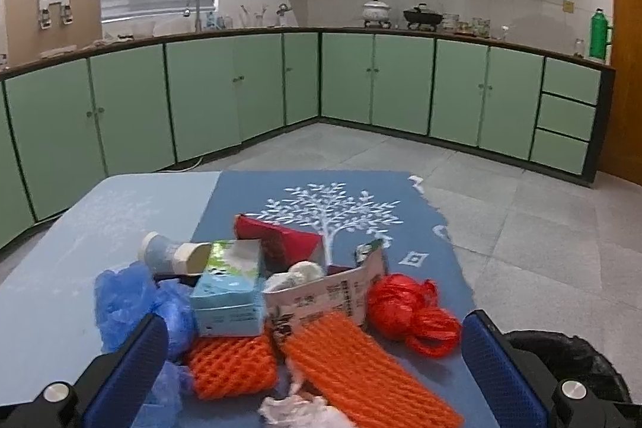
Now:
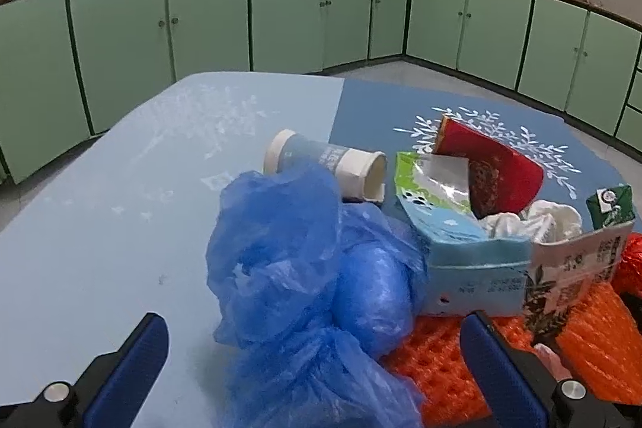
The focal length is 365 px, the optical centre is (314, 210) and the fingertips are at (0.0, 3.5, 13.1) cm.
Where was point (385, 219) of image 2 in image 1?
[180, 286]
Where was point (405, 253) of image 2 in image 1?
[183, 304]
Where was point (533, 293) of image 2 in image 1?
[276, 322]
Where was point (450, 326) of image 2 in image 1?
[220, 341]
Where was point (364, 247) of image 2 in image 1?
[165, 302]
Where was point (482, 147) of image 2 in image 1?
[264, 232]
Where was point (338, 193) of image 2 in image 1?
[147, 275]
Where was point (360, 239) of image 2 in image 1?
[164, 298]
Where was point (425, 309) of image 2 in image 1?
[200, 333]
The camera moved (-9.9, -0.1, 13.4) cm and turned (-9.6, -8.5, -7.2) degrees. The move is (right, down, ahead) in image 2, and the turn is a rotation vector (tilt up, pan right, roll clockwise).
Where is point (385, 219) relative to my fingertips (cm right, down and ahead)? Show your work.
Same point in image 1: (180, 286)
Lens distortion: too large to triangulate
Estimated depth: about 15.1 cm
Right of the camera = (x - centre x) * depth / focal length = (385 - 314) * 15.1 / 365 = 2.9 cm
Down from the camera = (y - centre y) * depth / focal length = (219 - 210) * 15.1 / 365 = 0.4 cm
From the fingertips = (right, down, depth) - fingertips = (2.9, 0.4, 15.1) - (0.0, 3.5, 13.1) = (2.9, -3.1, 2.0) cm
Between the fingers? no
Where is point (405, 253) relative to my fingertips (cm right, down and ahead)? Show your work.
Same point in image 1: (183, 304)
Lens distortion: too large to triangulate
Estimated depth: about 14.2 cm
Right of the camera = (x - centre x) * depth / focal length = (405 - 314) * 14.2 / 365 = 3.5 cm
Down from the camera = (y - centre y) * depth / focal length = (253 - 210) * 14.2 / 365 = 1.7 cm
From the fingertips = (right, down, depth) - fingertips = (3.5, 1.7, 14.2) - (0.0, 3.5, 13.1) = (3.5, -1.8, 1.1) cm
Between the fingers? no
